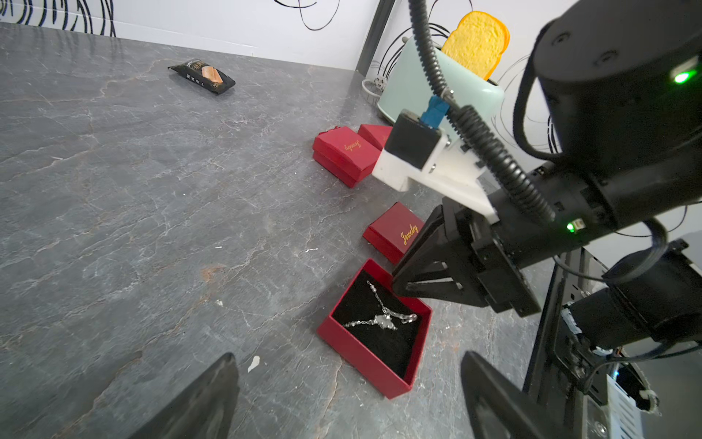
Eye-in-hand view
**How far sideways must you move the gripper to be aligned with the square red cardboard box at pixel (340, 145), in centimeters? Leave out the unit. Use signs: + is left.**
1.3

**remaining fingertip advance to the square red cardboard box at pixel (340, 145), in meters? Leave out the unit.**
0.313

